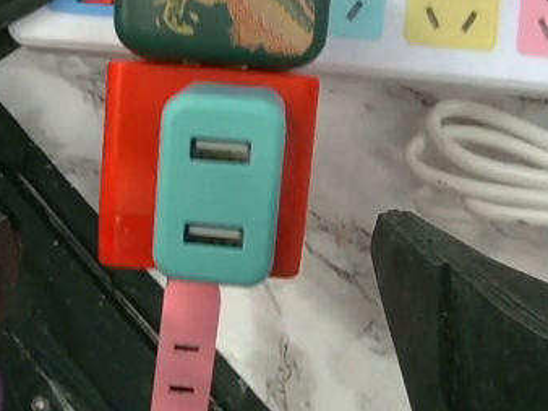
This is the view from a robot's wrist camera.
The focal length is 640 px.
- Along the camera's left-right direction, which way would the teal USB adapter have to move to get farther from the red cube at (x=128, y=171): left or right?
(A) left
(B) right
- (B)
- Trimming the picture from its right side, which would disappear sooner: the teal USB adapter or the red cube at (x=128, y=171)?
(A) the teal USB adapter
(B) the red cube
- (A)
